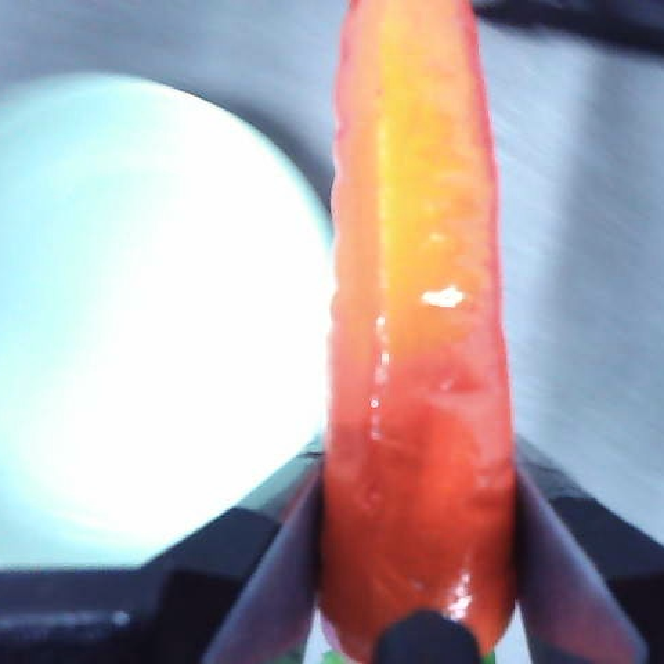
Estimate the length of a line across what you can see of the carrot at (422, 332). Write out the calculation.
Actual size: about 2.9 cm
Edge pixels: (332, 332), (502, 332)
Size in pixels = 502 - 332 = 170 px
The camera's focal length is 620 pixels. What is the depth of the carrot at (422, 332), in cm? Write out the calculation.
Distance = focal length * actual size / size in pixels = 620 * 2.9 / 170 = 10.6 cm
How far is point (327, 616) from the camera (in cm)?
10.4
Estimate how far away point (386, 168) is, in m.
0.106
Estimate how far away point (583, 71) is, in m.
0.254
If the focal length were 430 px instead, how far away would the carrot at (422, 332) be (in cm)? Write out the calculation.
Distance = focal length * actual size / size in pixels = 430 * 2.9 / 170 = 7.3 cm
